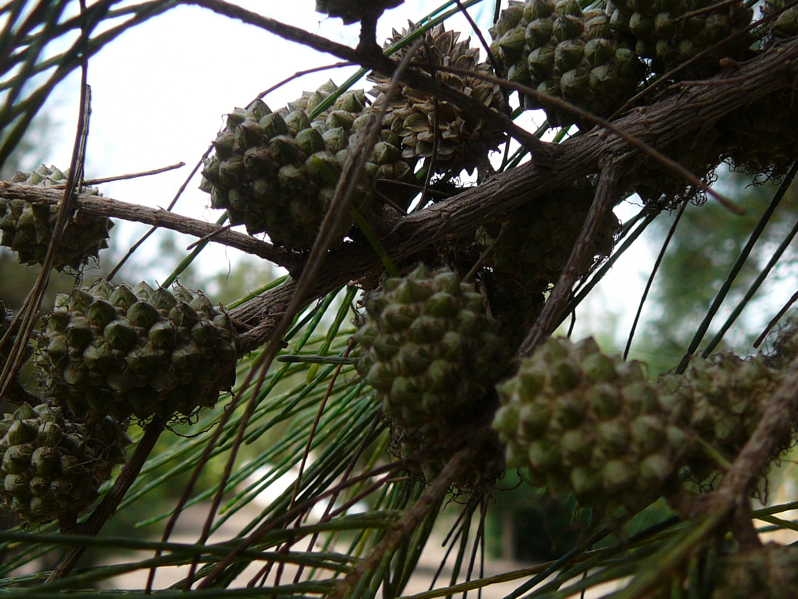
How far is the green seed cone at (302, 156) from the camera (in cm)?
8.9
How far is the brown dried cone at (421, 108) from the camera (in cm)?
11.0
